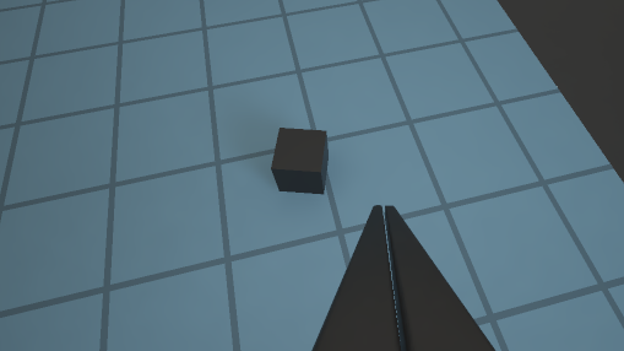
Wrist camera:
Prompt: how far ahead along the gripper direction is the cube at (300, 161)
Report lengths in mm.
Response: 59mm

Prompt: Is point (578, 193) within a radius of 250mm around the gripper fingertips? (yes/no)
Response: yes

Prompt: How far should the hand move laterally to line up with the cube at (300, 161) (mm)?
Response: left: 35mm

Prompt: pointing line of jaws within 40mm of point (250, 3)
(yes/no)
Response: no

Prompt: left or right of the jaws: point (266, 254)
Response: left

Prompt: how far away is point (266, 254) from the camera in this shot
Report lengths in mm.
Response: 178mm

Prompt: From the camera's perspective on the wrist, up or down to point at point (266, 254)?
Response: down

